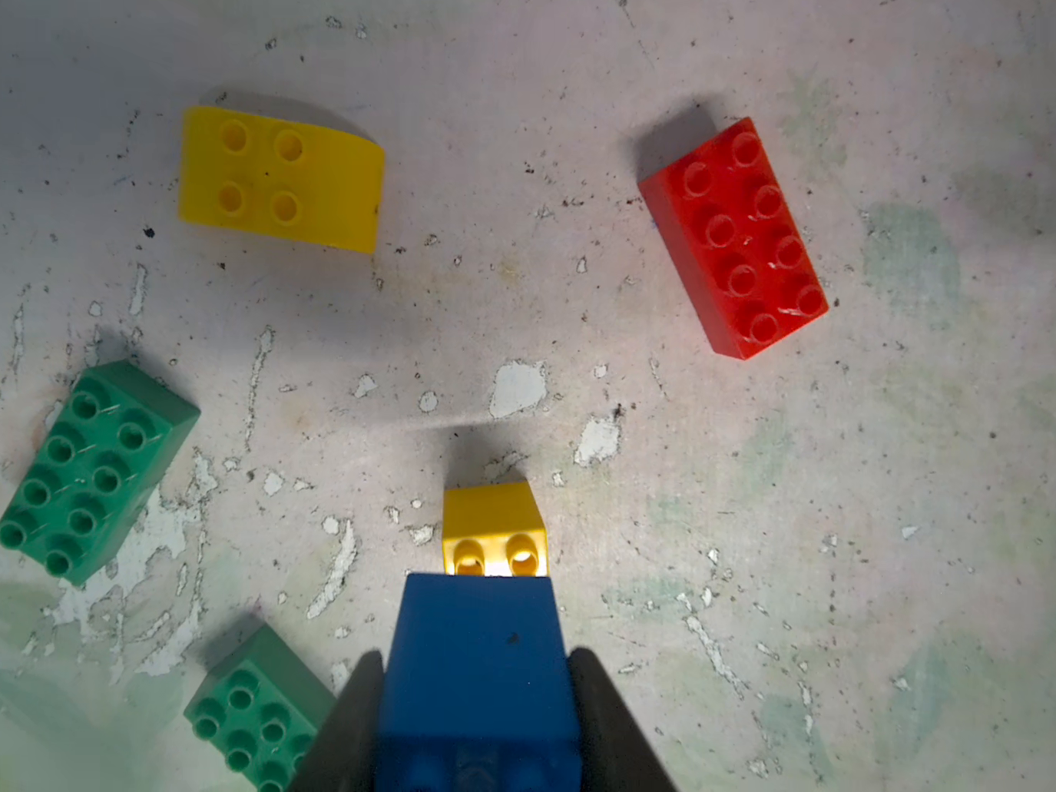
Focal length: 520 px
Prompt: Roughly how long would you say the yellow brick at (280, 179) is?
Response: 2.4 inches

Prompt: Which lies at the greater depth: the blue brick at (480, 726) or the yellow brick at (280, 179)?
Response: The yellow brick

